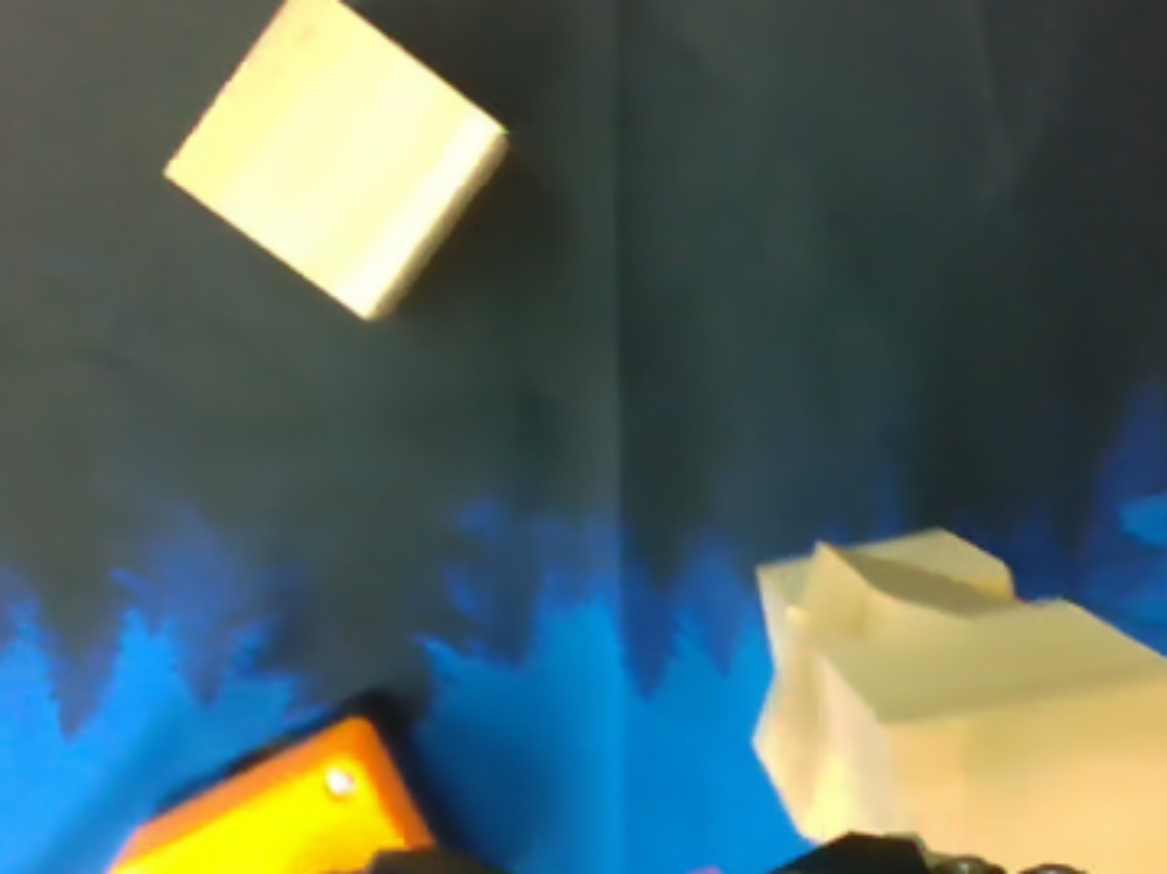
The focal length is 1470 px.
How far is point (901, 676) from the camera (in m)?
0.301
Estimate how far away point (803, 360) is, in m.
0.445
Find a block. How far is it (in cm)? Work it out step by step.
Pixel: (343, 151)
Edges: (232, 75), (446, 229)
Apparent size = √((446 - 232)² + (229 - 75)²) = 264 px
Physical size ≈ 6.4 cm
Distance from the camera = focal length · physical size / apparent size = 1470 · 6.4 / 264 = 35.6 cm
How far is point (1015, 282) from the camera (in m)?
0.449
